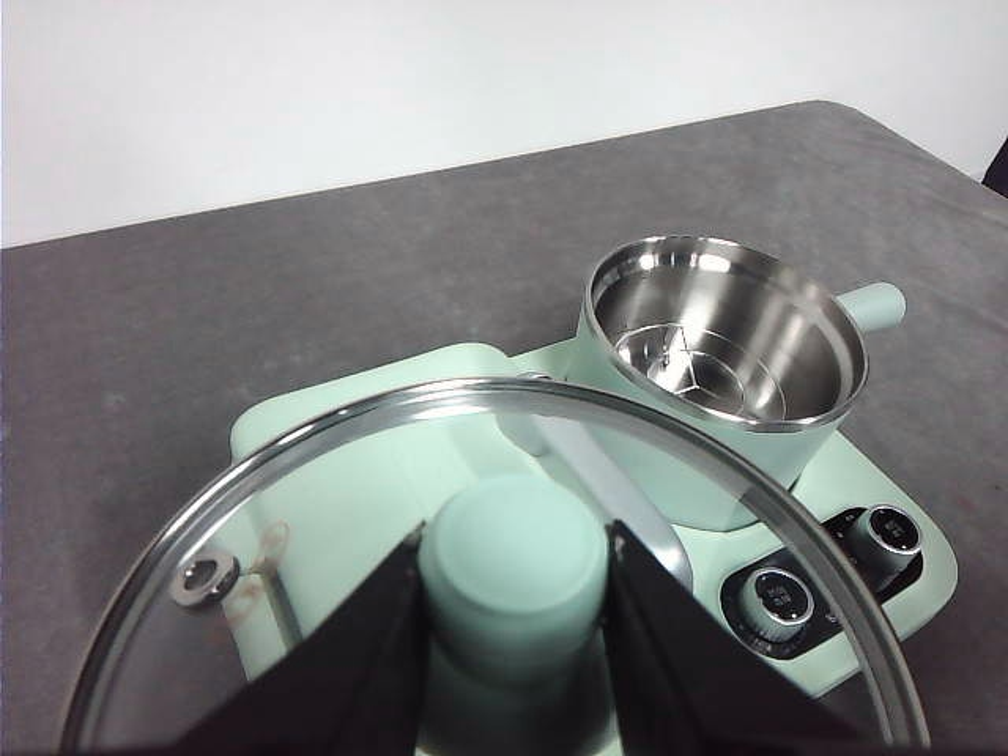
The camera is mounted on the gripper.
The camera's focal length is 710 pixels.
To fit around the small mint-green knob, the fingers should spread 26 millimetres.
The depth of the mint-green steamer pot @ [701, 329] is 472 millimetres.
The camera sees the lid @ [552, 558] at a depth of 107 millimetres.
